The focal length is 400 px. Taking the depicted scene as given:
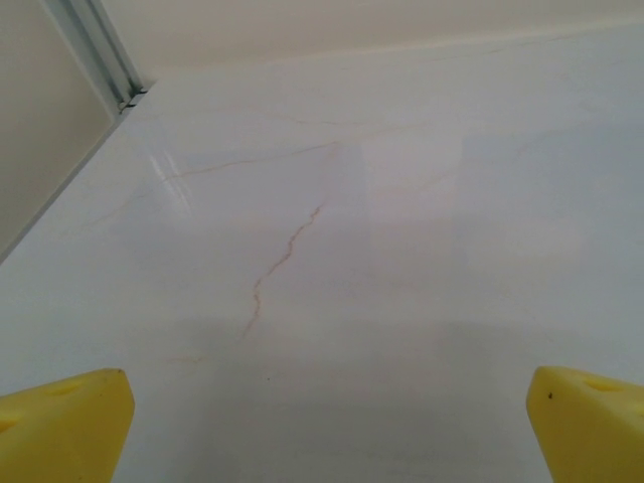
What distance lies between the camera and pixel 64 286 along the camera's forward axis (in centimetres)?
23.6

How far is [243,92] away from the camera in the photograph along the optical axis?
381 mm

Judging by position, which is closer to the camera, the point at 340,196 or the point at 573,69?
the point at 340,196

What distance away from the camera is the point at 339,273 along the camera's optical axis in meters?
0.210

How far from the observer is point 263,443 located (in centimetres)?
15.7

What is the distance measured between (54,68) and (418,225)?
15.50 inches

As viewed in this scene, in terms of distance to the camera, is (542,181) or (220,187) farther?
(220,187)

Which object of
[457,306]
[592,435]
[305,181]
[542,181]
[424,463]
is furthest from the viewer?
[305,181]

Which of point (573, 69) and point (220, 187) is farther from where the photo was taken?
point (573, 69)

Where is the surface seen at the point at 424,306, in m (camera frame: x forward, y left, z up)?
(0.188, -0.048, -0.032)

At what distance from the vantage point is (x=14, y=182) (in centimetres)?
34.0

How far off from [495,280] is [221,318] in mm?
137

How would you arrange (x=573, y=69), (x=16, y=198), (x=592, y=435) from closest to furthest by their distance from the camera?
(x=592, y=435) < (x=573, y=69) < (x=16, y=198)

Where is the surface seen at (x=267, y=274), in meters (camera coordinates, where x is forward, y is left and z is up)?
(0.217, 0.031, -0.019)

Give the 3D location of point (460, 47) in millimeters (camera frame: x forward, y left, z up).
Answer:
(373, -131, 182)

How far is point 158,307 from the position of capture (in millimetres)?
214

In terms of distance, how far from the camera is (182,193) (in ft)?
0.926

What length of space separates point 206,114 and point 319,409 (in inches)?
11.46

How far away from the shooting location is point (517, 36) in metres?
0.374

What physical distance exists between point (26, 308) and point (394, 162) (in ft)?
0.797

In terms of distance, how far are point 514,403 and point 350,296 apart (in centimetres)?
8.4

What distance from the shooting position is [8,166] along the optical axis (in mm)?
336

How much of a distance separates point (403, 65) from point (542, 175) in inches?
7.37
